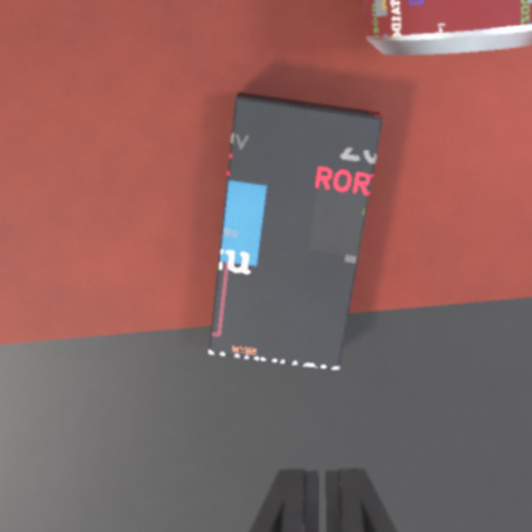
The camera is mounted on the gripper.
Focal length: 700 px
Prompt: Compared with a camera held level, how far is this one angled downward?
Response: 69 degrees

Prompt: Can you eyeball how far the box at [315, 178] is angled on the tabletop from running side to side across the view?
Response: 83 degrees

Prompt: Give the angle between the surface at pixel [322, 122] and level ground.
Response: 0 degrees

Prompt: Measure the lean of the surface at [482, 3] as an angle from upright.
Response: 88 degrees

